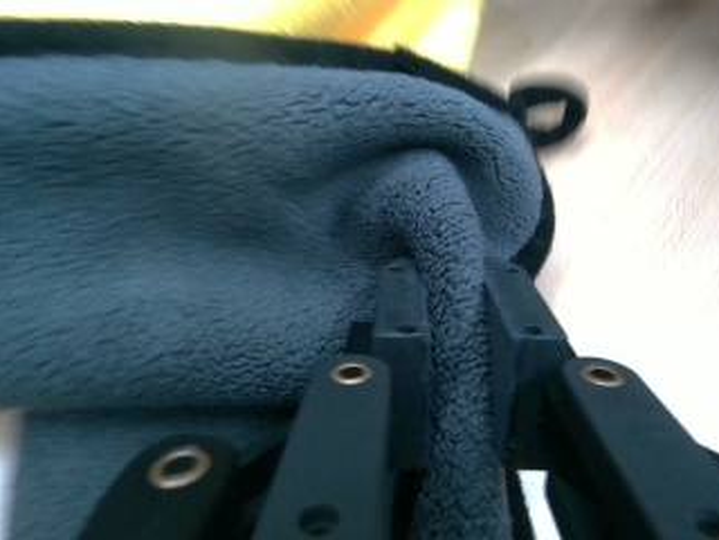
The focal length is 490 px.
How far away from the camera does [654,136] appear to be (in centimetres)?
17.5

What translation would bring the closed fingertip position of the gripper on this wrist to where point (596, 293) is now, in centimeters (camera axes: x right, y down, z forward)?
(5.2, 0.0, 3.0)

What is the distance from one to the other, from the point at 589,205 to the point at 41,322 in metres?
0.153

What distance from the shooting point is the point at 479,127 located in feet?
0.341

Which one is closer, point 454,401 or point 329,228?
point 454,401

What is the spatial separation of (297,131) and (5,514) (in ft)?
0.299

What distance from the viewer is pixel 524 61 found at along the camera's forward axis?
19.2cm

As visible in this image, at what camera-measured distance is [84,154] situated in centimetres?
9.4

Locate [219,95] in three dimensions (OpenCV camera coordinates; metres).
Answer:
(-0.026, -0.033, 0.094)

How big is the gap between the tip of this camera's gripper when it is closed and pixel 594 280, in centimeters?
6.2

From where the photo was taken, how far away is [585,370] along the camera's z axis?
0.223 ft

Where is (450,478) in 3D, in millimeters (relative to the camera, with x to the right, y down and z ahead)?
(15, 34, 79)

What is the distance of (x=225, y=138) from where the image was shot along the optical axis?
0.314ft

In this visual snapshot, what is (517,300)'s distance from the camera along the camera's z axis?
85mm

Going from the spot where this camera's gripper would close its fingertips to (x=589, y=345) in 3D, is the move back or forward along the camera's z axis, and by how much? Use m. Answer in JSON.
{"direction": "forward", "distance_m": 0.020}

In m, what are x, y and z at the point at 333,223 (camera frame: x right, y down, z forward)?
(-0.006, -0.010, 0.110)

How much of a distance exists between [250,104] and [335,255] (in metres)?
0.036

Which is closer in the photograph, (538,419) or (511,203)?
(538,419)

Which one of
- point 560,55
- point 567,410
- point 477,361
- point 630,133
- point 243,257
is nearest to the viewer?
point 567,410

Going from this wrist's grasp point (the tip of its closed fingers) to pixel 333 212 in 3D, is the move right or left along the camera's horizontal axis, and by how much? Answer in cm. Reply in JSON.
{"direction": "left", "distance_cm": 2.5}

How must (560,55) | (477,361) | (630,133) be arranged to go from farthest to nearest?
(560,55) > (630,133) > (477,361)

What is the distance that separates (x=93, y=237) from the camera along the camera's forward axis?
0.099 metres

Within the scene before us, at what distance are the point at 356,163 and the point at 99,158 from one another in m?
0.048

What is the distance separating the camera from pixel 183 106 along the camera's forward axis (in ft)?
0.307

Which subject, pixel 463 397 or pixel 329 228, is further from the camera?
pixel 329 228

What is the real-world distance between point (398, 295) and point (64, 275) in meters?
0.064

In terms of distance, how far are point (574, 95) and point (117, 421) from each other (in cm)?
17.6
